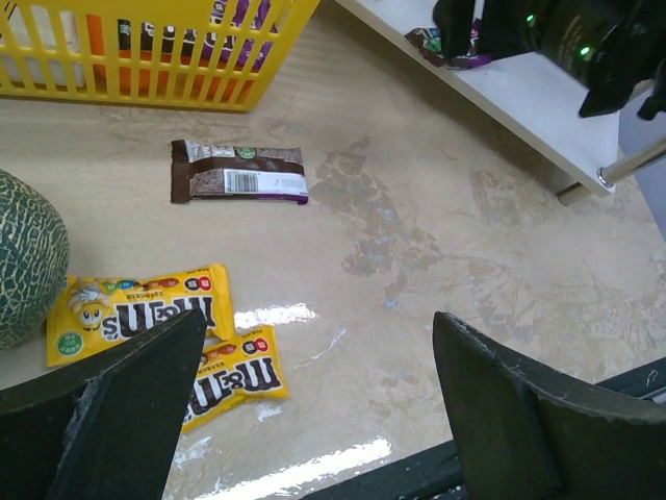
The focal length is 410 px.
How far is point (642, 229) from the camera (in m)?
0.649
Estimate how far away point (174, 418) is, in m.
0.120
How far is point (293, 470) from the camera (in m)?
0.323
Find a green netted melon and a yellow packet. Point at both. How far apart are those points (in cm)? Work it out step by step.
Green netted melon: at (33, 233), depth ≈ 21.9 cm
Yellow packet: at (239, 369), depth ≈ 30.7 cm
Difference across the image ≈ 13.5 cm
Depth difference = 30.7 − 21.9 = 8.8 cm
Total distance = √(difference across the image² + depth difference²) = √(13.5² + 8.8²) = 16.1 cm
